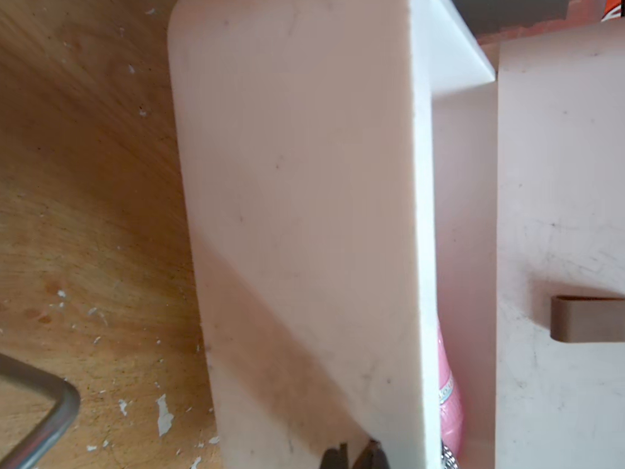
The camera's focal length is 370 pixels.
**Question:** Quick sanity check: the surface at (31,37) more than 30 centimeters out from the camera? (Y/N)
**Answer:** N

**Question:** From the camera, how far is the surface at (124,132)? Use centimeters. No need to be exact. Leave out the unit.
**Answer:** 18

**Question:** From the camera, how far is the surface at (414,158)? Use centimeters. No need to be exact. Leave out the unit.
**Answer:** 8

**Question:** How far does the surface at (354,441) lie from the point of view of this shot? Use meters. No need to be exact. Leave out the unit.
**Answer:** 0.09

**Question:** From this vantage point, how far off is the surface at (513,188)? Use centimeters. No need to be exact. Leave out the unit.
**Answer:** 19

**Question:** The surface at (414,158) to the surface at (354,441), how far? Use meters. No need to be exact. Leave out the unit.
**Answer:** 0.07

